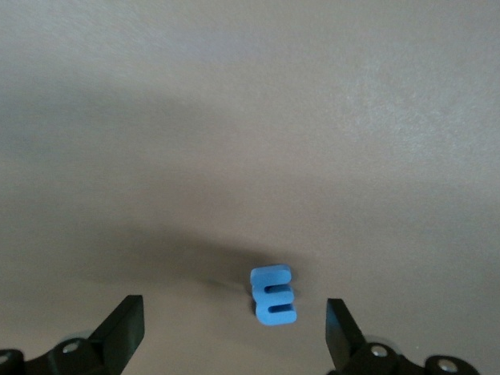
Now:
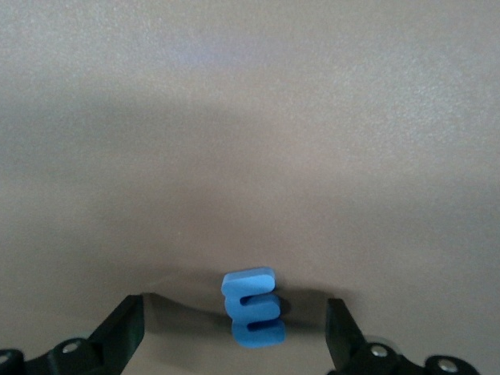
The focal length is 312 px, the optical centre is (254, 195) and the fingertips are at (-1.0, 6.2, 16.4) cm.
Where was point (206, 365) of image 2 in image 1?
[231, 332]
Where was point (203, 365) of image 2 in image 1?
[228, 331]
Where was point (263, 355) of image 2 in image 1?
[279, 329]
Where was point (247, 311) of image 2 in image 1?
[268, 297]
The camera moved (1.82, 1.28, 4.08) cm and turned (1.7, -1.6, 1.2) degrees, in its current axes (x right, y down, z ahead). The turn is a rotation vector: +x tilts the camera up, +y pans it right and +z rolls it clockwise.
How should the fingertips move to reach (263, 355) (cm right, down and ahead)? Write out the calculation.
In image 1: (279, 329)
Lens distortion: small
With the camera's turn undone = (279, 329) rotated by (-1.7, 1.6, -1.2) degrees = (291, 340)
Parallax in x = 291 - 263 = 28 px
Pixels from centre = 291 - 254 = 37 px
Depth = (focal length * move right - pixels from centre * move ahead) / parallax = (312 * 1.82 - 37 * 4.08) / 28 = (567.84 - 150.96) / 28 = 416.88 / 28 = 14.9 cm
Right of the camera = (x - centre x) * depth / focal length = (263 - 254) * 14.9 / 312 = 0.4 cm
Down from the camera = (y - centre y) * depth / focal length = (355 - 195) * 14.9 / 312 = 7.6 cm
Offset = (right, down, depth) - fingertips = (0.4, 7.6, 14.9) - (-1.0, 6.2, 16.4) = (1.4, 1.4, -1.5) cm
If I closed now, would that point be between the fingertips? maybe
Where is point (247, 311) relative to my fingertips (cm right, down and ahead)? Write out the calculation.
In image 1: (268, 297)
Lens distortion: small
With the camera's turn undone = (268, 297) rotated by (-1.7, 1.6, -1.2) degrees = (279, 307)
Parallax in x = 279 - 247 = 32 px
Pixels from centre = 279 - 254 = 25 px
Depth = (focal length * move right - pixels from centre * move ahead) / parallax = (312 * 1.82 - 25 * 4.08) / 32 = (567.84 - 102) / 32 = 465.84 / 32 = 14.6 cm
Right of the camera = (x - centre x) * depth / focal length = (247 - 254) * 14.6 / 312 = -0.3 cm
Down from the camera = (y - centre y) * depth / focal length = (311 - 195) * 14.6 / 312 = 5.4 cm
Offset = (right, down, depth) - fingertips = (-0.3, 5.4, 14.6) - (-1.0, 6.2, 16.4) = (0.7, -0.8, -1.8) cm
If I closed now, would that point be between the fingertips? yes
